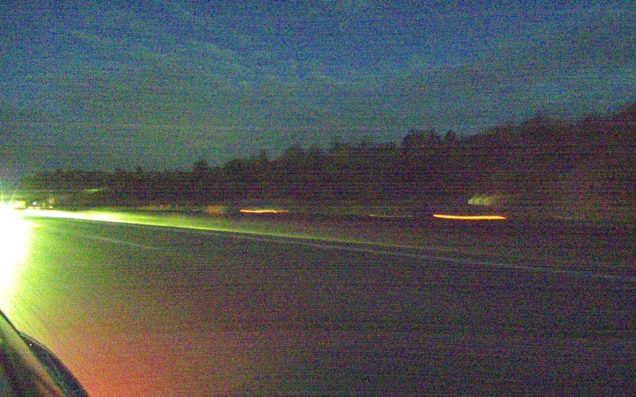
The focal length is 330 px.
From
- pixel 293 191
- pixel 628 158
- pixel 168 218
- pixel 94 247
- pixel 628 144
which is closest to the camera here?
pixel 94 247

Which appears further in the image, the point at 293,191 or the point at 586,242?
the point at 293,191

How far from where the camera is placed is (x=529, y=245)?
8.04m

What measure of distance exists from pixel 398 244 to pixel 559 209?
24.0 m

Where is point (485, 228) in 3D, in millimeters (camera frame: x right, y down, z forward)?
(4518, 802, 8666)

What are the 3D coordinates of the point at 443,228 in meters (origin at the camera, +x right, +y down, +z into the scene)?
(3.68, 0.85, 9.35)

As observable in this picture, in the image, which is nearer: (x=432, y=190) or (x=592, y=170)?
(x=592, y=170)

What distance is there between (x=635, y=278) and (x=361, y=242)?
658 centimetres

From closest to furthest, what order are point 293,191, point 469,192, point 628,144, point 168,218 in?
point 168,218 → point 628,144 → point 469,192 → point 293,191

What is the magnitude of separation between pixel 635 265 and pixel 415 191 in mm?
31977

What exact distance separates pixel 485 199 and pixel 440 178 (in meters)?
5.38

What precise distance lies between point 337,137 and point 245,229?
5328 cm

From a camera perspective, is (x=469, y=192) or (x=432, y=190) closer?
(x=469, y=192)

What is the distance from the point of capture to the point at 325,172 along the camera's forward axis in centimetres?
4699

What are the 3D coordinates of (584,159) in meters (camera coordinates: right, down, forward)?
(25.16, -3.43, 30.62)

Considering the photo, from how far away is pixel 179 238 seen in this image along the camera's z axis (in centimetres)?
1369

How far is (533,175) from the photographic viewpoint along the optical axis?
28.9 metres

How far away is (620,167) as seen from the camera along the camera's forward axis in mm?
24786

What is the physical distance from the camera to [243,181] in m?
60.9

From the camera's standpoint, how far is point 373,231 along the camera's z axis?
35.9 ft

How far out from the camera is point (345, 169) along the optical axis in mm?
44106

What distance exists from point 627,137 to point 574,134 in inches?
208

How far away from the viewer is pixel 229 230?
52.6ft
